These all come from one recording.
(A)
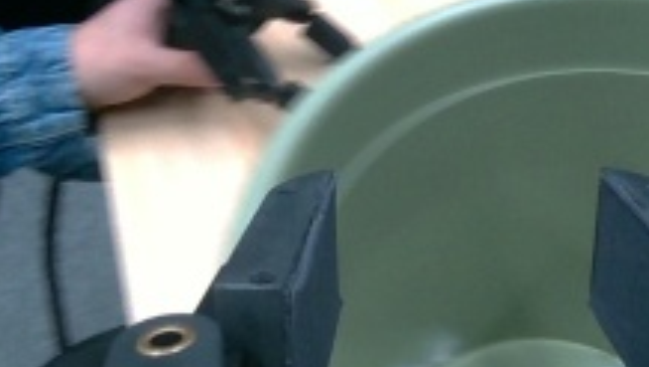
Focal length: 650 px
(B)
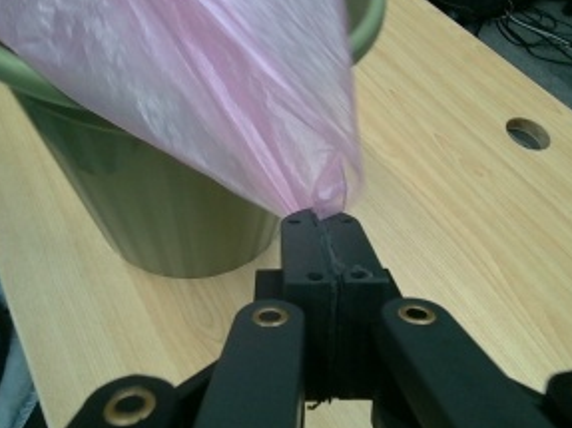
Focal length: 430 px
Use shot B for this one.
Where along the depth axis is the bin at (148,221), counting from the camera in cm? Approximately 25.3 centimeters
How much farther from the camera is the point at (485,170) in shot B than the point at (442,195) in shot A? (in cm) 22.3 centimeters
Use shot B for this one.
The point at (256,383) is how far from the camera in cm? Approximately 5.6 centimeters
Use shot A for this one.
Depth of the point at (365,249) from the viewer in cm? Approximately 20.2 centimeters
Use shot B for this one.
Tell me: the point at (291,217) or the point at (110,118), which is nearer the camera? The point at (291,217)
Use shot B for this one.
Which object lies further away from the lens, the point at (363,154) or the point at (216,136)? The point at (363,154)
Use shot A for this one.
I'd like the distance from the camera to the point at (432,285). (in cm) Approximately 21.9 centimeters
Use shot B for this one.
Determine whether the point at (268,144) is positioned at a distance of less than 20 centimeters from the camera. Yes
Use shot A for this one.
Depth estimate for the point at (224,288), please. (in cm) Approximately 7.2 centimeters
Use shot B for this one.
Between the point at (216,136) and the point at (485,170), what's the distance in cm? Approximately 37.1 centimeters
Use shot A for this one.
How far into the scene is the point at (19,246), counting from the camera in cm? Approximately 126.2 centimeters
